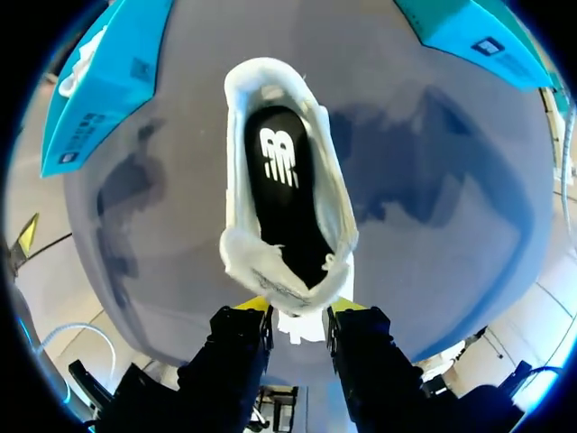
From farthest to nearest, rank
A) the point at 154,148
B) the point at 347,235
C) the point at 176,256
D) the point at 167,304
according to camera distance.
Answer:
the point at 167,304 > the point at 176,256 > the point at 154,148 > the point at 347,235

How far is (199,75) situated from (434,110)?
12.38 inches

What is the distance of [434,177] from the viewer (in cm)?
19.7

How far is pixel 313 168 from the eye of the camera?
16.8 centimetres

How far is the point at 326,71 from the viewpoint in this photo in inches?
6.67

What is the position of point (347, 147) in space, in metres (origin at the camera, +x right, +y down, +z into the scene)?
(0.051, -0.082, 0.195)

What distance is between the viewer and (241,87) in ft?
0.292

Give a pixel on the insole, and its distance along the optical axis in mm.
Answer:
[284, 179], 169 mm

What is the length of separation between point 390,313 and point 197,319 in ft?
1.108

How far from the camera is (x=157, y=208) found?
0.732 feet

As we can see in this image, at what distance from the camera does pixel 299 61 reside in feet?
0.545

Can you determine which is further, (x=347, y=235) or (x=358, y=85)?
(x=358, y=85)

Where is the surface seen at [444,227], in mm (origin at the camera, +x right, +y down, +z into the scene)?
(203, 8, 215)

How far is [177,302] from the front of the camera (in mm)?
272

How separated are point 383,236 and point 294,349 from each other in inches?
9.79

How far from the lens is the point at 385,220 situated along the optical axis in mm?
216

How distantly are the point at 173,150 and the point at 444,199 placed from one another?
37.3 cm

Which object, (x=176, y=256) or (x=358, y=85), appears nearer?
(x=358, y=85)
